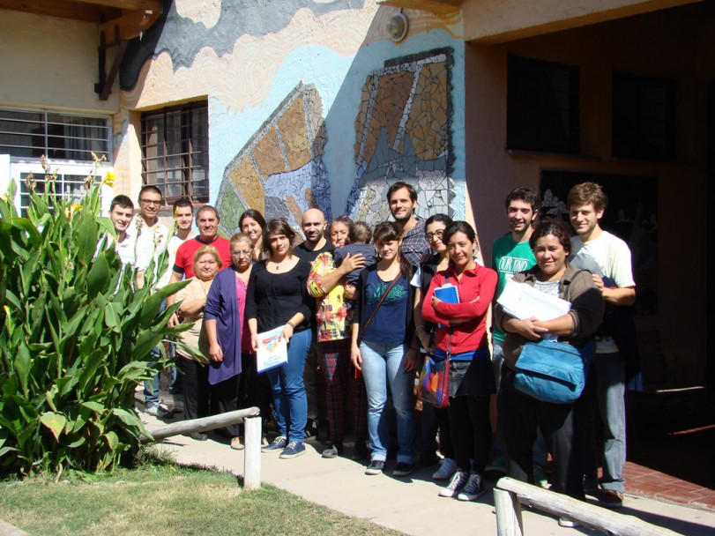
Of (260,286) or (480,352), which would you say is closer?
(480,352)

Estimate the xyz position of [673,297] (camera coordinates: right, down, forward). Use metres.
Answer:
(3.29, 0.31, 8.93)

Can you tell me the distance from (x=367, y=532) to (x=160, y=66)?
8141mm

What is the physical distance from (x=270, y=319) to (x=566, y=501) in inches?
154

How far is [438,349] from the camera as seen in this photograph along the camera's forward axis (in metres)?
5.85

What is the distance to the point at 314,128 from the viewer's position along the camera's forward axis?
356 inches

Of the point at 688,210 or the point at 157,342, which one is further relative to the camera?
the point at 688,210

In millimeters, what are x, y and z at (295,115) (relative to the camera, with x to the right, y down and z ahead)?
(-674, -1670, 9344)

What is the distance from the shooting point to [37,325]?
5969 mm

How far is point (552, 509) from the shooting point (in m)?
3.58

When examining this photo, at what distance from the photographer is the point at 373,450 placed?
657cm

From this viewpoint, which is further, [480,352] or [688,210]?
[688,210]

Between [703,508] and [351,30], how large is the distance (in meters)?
5.44

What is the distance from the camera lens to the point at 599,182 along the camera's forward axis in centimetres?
816

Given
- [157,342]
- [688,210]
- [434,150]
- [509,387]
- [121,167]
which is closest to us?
[509,387]

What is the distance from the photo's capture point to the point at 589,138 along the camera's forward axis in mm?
8234

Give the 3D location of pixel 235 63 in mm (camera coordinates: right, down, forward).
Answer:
(-1448, -2440, 10188)

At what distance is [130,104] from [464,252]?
766 centimetres

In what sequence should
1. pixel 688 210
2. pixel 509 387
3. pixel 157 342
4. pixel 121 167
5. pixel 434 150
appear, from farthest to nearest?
pixel 121 167
pixel 688 210
pixel 434 150
pixel 157 342
pixel 509 387

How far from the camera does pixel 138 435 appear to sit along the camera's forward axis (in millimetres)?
6441

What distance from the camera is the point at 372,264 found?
21.7ft

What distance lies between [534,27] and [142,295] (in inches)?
143

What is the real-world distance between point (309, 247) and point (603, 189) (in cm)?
295
